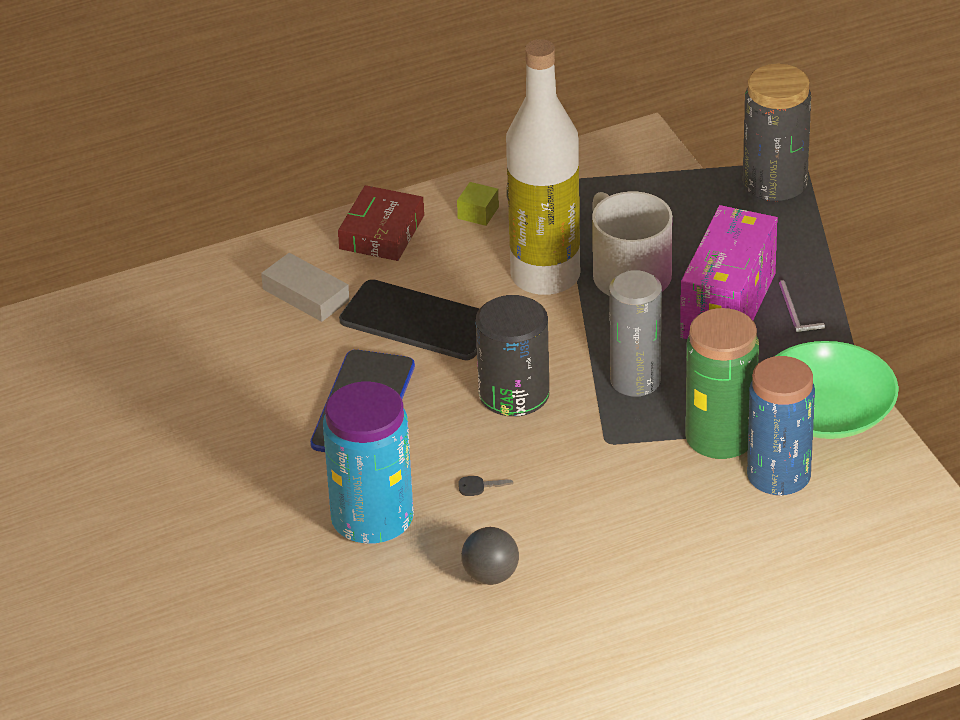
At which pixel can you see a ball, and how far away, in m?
(490, 555), 3.206 m

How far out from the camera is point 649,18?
5265 mm

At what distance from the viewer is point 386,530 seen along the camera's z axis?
3277 mm

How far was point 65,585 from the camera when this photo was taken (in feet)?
10.705

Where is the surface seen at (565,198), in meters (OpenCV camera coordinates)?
(0.090, -0.171, 3.492)

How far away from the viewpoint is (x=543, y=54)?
133.48 inches

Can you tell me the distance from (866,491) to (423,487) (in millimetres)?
447

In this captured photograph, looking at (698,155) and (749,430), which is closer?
(749,430)

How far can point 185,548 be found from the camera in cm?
329.6

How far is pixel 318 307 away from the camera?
11.608ft

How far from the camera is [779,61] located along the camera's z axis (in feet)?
16.957

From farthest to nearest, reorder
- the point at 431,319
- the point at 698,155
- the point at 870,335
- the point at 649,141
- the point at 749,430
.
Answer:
the point at 698,155
the point at 870,335
the point at 649,141
the point at 431,319
the point at 749,430

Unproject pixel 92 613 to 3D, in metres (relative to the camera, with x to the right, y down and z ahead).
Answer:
(-0.379, 0.248, 3.233)

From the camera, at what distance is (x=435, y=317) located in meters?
3.536

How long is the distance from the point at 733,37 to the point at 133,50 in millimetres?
951

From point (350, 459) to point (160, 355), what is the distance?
1.265ft

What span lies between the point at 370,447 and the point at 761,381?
1.281ft

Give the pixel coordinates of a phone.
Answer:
(413, 319)

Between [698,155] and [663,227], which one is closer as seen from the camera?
[663,227]
